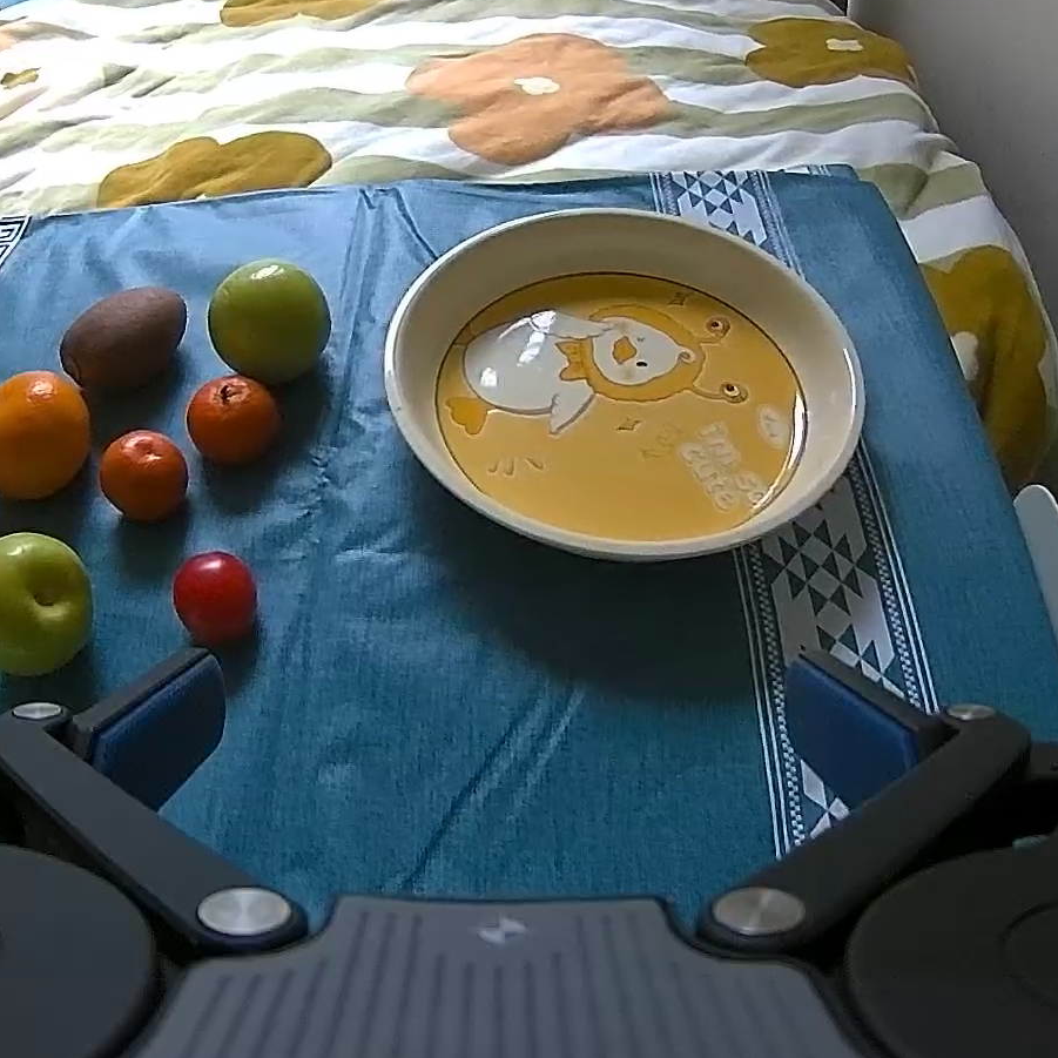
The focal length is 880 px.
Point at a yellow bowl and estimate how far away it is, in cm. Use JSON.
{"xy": [554, 246], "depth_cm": 42.8}
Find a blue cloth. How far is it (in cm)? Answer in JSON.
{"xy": [463, 706], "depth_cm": 29.9}
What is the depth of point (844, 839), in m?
0.07
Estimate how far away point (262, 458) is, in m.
0.37
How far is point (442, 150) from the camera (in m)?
0.87
